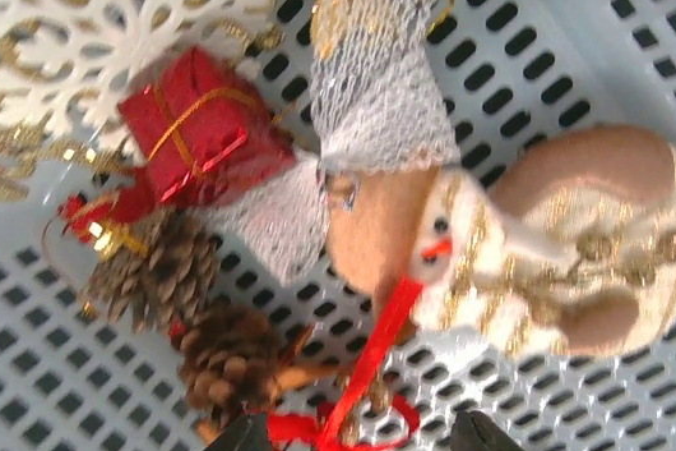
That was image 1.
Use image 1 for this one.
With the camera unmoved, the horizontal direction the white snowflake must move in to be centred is right.
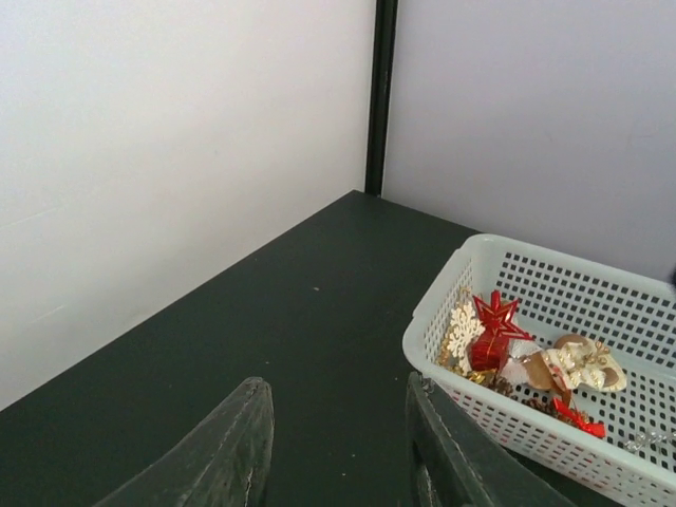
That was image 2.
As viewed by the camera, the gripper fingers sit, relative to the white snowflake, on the left.
